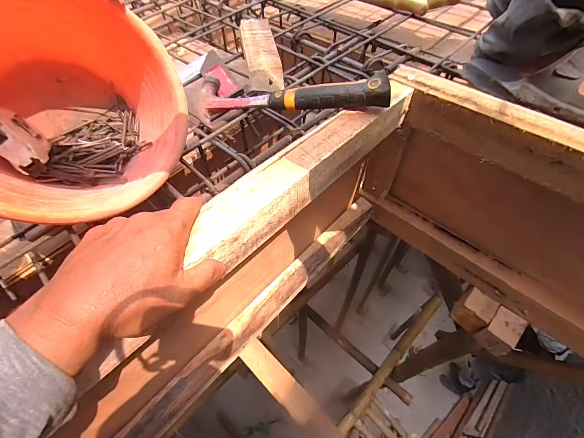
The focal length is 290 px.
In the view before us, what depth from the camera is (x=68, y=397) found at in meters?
0.181

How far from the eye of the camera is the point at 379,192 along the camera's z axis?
58.9 cm

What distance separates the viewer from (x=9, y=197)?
0.894ft

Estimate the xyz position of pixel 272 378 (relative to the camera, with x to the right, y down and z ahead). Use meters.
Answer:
(-0.036, 0.302, 0.544)

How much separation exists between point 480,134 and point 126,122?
0.484 m

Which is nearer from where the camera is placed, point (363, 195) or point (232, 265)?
point (232, 265)

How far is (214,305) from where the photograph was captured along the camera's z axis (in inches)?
15.87

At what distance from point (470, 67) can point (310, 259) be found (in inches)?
16.25

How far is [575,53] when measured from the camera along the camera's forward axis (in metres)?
0.384

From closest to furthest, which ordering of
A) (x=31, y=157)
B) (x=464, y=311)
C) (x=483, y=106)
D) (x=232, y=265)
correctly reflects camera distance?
(x=232, y=265) < (x=31, y=157) < (x=483, y=106) < (x=464, y=311)

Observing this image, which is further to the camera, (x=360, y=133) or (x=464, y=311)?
(x=464, y=311)

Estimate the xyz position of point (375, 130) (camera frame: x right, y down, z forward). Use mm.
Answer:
(110, -116, 375)

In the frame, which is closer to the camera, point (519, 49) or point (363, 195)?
point (519, 49)

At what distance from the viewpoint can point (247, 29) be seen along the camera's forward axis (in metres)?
0.513

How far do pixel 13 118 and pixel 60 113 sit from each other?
0.251ft

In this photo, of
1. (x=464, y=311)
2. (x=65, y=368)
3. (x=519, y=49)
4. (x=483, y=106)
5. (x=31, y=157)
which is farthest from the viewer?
(x=464, y=311)

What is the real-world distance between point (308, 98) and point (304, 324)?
100.88 inches

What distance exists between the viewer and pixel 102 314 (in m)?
0.180

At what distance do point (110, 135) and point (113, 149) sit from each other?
0.035 metres

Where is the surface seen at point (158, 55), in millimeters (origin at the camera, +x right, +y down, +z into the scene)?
(-146, -179, 314)

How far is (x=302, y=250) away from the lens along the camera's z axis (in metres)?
0.545

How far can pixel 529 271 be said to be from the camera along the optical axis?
0.502 metres

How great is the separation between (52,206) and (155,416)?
0.329 m
